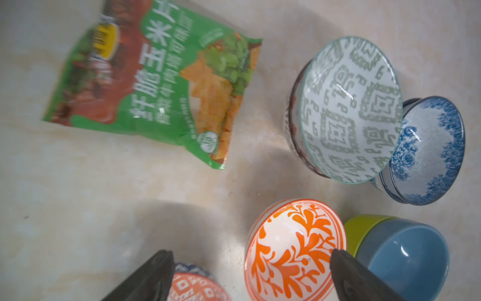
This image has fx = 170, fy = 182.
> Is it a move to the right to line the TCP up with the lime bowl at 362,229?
Yes.
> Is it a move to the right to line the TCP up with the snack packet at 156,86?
No.
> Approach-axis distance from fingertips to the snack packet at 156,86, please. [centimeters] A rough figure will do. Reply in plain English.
Close to 8 cm.
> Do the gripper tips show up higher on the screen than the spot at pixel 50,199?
No.
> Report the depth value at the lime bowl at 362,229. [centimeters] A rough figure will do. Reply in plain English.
The lime bowl at 362,229 sits about 21 cm away.
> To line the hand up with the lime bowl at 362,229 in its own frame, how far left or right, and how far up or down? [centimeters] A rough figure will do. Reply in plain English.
You'd move 14 cm right and 8 cm down.
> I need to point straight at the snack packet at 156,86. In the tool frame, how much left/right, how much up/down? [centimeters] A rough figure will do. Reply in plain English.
Go 7 cm left and 7 cm up.
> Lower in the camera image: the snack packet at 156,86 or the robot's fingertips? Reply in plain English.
In the camera image, the robot's fingertips appear lower than the snack packet at 156,86.
